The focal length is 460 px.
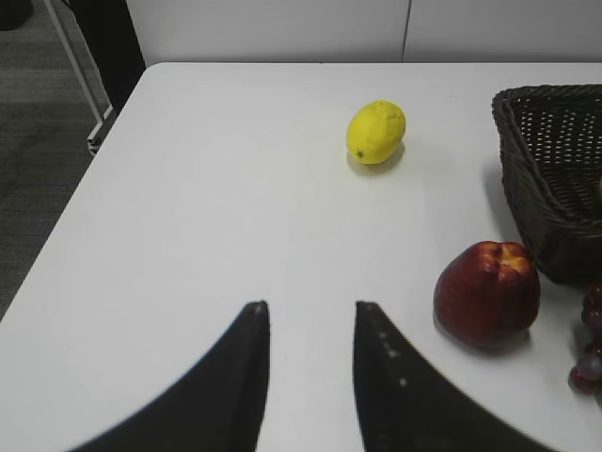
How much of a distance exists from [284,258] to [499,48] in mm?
437

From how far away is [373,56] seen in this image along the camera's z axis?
64.9 cm

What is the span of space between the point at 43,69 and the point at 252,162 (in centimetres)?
184.8

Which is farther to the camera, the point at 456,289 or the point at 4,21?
the point at 4,21

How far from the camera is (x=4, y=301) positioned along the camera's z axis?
48.28 inches

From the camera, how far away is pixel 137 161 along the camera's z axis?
1.714ft

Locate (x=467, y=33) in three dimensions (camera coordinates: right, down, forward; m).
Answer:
(0.219, -0.233, 0.613)

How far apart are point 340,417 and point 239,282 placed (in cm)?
14.0

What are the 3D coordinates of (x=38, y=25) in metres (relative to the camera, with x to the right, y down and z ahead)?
(-1.239, -0.870, 2.200)

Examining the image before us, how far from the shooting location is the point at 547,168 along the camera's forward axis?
46.4 centimetres

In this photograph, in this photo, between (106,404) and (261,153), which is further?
(261,153)

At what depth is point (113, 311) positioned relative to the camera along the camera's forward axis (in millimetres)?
396

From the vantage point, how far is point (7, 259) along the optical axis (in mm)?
1314

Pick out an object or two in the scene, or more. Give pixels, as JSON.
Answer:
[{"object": "basket", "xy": [550, 188]}]

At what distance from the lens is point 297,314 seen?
15.07 inches

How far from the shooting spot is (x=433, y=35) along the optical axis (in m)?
0.619

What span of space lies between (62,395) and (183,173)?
0.242m

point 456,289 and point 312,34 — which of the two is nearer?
point 456,289
